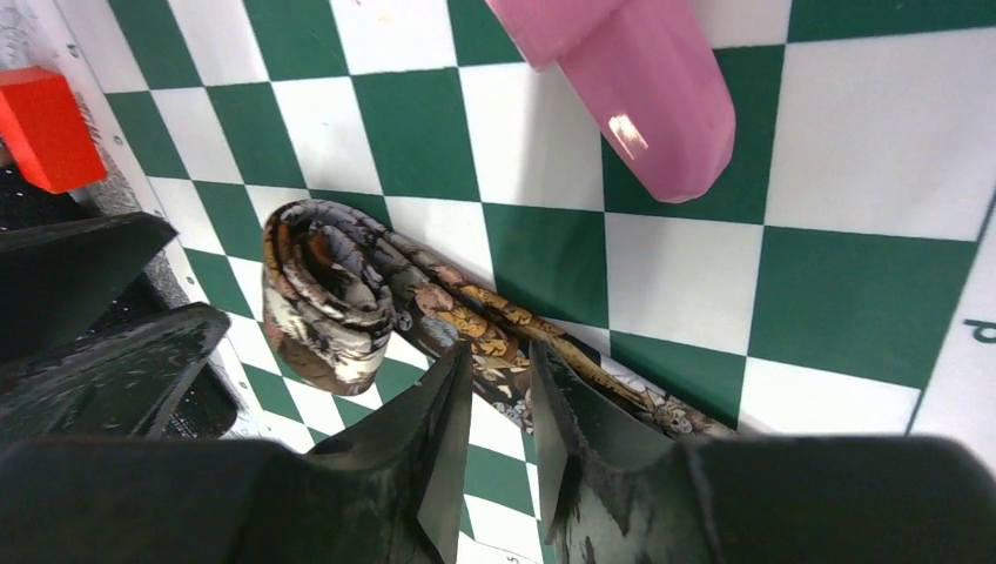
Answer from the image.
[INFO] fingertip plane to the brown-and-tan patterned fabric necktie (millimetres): 20
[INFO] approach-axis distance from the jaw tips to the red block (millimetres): 119
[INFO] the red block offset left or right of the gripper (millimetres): left 207
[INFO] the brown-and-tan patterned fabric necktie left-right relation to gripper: left
